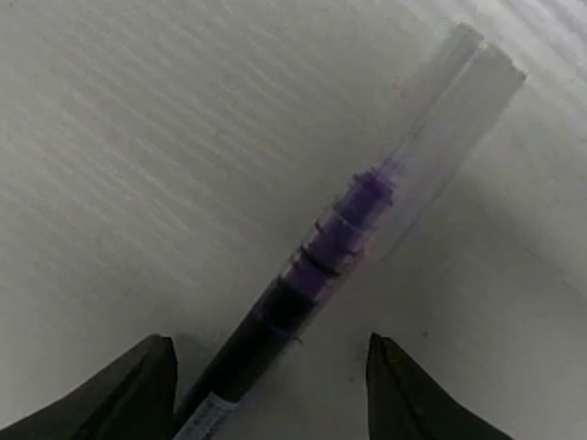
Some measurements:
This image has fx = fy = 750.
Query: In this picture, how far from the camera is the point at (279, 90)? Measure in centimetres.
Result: about 14.1 cm
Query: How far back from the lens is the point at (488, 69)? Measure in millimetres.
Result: about 134 mm
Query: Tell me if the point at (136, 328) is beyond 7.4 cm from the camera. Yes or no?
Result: yes
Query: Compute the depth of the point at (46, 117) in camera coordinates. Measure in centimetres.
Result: about 14.8 cm
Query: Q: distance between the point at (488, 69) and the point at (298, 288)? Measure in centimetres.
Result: about 5.3 cm
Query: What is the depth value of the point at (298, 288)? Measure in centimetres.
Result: about 14.4 cm
